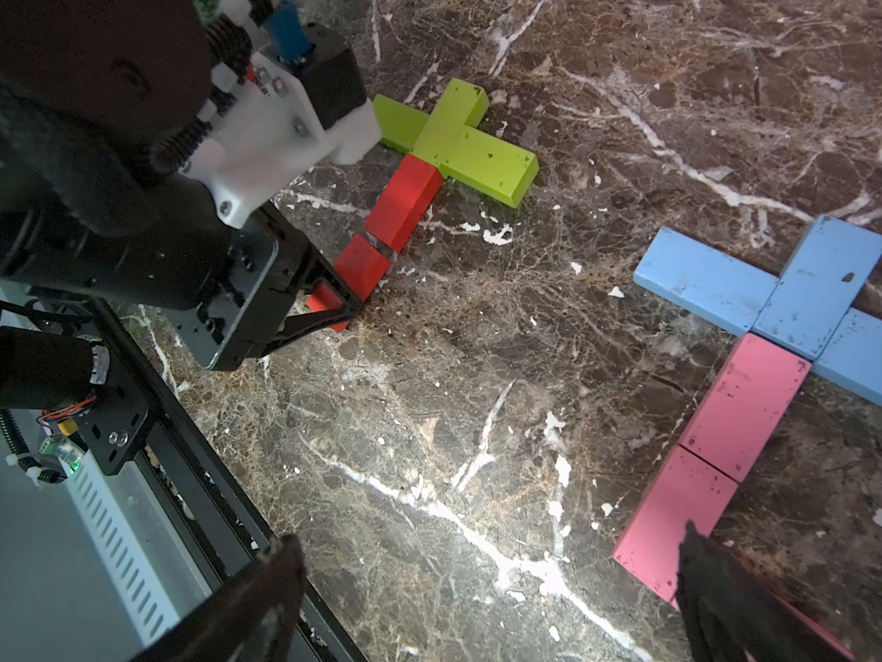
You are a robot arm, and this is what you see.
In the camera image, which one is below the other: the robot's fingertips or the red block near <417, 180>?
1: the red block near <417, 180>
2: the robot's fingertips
2
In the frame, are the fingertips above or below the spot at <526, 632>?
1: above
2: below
1
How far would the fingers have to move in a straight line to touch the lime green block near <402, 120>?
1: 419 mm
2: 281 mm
2
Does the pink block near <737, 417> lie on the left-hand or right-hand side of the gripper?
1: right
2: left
1
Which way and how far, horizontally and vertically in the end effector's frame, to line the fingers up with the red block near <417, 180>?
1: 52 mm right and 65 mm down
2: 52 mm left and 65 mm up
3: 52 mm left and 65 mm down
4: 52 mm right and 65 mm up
2
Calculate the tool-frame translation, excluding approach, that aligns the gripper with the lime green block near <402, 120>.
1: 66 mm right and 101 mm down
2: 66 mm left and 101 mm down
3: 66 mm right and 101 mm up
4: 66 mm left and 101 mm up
4
